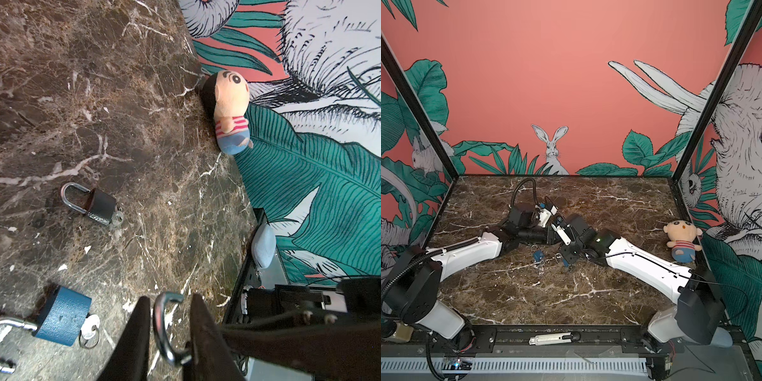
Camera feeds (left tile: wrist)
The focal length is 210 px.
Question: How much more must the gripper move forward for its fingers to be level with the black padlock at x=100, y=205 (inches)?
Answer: 5.4 inches

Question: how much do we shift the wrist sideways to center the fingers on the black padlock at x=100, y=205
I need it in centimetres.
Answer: left by 7.0 centimetres

